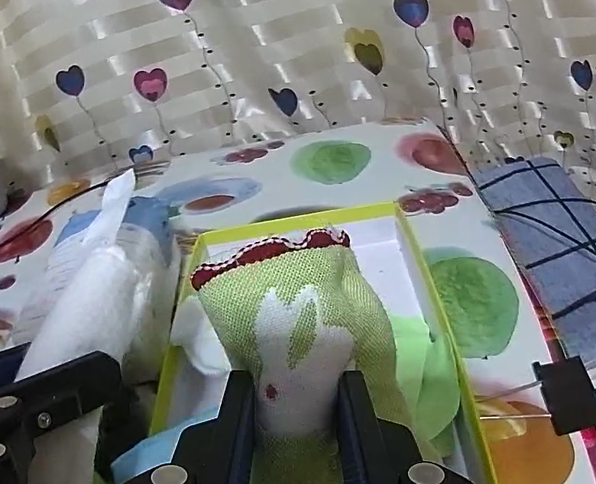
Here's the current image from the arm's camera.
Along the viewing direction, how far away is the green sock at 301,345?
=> About 0.110 meters.
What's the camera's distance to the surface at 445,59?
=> About 0.604 meters.
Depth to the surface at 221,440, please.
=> About 0.088 meters.
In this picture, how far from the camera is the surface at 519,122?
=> About 0.684 meters.
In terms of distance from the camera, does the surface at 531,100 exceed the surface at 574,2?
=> Yes.
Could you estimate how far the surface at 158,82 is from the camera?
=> About 0.641 meters.
